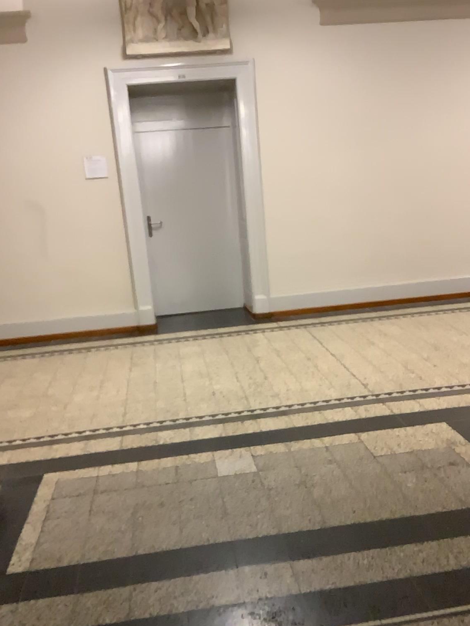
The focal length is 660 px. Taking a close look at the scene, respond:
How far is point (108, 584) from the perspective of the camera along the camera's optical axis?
97.1 inches

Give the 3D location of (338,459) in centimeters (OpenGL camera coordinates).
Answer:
(53, -76, -337)

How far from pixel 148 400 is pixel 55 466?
1.06 m

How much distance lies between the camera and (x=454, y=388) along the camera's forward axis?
167 inches

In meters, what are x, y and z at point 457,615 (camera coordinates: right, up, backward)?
(0.73, -0.99, -2.14)

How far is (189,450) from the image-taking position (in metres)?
3.67

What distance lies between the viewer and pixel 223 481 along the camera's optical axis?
10.6 ft

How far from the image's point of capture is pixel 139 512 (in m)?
2.99

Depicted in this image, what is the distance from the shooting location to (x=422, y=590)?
2270 millimetres

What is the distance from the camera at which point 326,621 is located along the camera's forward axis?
7.08ft

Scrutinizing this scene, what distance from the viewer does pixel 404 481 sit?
10.1 feet

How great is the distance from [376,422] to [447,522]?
3.78 feet

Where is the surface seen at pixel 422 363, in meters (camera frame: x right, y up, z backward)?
(1.38, -0.37, -4.84)

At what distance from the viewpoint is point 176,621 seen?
87.5 inches

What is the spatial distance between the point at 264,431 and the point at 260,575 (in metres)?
1.43
